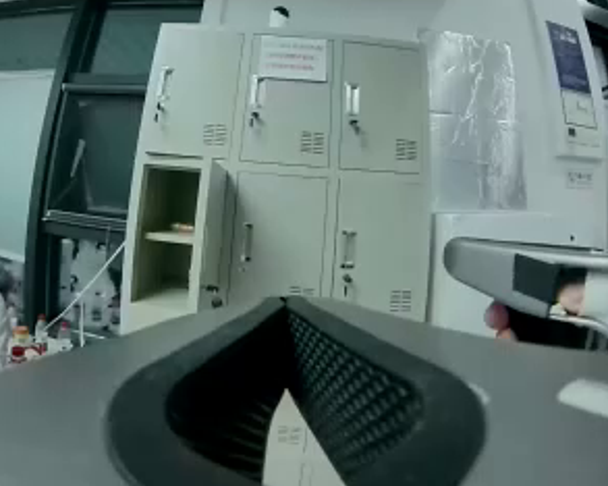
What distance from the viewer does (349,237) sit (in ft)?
2.980

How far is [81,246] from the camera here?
5.652ft

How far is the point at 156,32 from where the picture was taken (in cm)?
154.6

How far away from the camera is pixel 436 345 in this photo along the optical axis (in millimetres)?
86

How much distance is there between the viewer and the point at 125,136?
1.604 m

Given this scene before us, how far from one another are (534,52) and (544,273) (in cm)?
201.7

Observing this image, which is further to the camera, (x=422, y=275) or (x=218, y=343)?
(x=422, y=275)

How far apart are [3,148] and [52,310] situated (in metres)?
1.101

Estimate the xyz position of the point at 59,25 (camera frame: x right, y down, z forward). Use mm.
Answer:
(-1721, -1382, 1449)

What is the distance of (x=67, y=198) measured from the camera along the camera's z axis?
1.630 m

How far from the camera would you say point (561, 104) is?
1.391 meters

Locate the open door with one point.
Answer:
[218,237]

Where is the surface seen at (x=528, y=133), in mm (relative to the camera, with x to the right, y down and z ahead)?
(1192, -505, 1383)

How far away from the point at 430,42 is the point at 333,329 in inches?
47.09

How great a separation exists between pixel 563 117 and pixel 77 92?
2.865 m

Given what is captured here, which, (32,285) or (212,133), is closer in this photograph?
(212,133)

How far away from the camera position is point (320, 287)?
918 mm

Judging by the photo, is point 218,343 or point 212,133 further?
point 212,133
